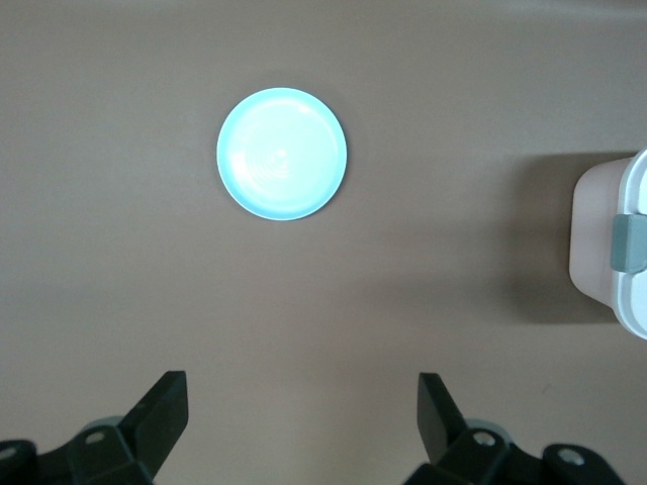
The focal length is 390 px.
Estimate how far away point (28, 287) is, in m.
0.608
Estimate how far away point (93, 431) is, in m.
0.106
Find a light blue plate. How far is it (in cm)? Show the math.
Location: (281, 141)
Opposite edges: (281, 88), (281, 219)
Size in the image = 219 - 88 = 131 px
Actual size ≈ 18.5 cm
Distance = focal length * actual size / size in the image = 390 * 18.5 / 131 = 55.1 cm
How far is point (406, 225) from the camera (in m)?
0.586
